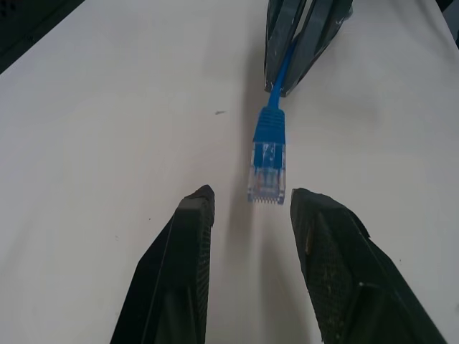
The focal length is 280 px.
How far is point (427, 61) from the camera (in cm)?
21.4
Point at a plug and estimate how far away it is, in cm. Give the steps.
Pixel: (267, 168)
Endpoints: (252, 154), (285, 154)
Apparent size = 285 - 252 = 33 px
True size ≈ 1.2 cm
Distance from the camera = focal length * true size / apparent size = 280 * 1.2 / 33 = 10.2 cm
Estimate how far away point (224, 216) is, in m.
0.150
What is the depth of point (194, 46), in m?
0.236
